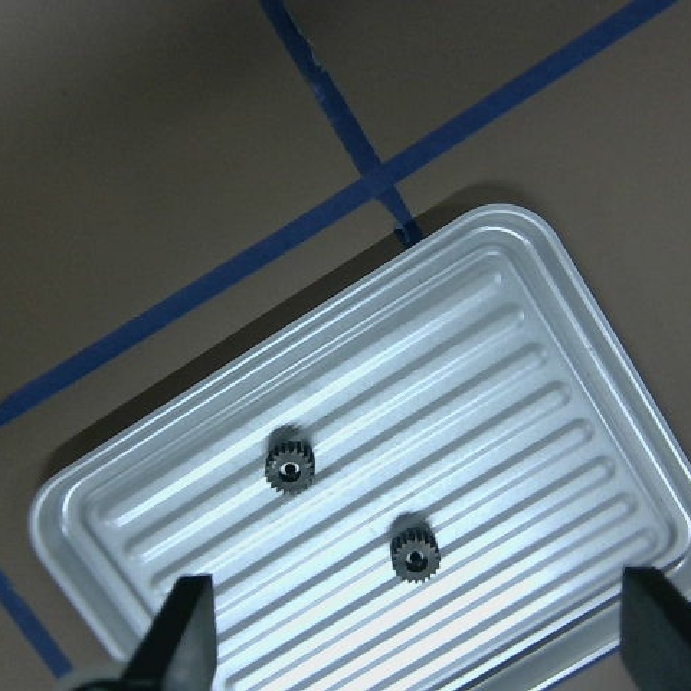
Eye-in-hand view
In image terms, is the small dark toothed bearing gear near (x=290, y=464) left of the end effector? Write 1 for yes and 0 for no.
1
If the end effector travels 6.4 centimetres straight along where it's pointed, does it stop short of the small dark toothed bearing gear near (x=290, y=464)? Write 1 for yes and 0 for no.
1
